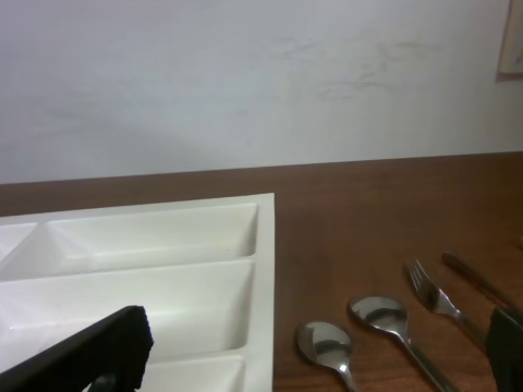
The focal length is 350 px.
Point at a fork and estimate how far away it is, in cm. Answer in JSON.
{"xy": [434, 299], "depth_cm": 32.7}
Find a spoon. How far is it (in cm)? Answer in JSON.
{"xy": [323, 339], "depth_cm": 29.7}
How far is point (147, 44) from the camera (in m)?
0.519
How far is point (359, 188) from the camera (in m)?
0.536
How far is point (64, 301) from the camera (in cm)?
32.2
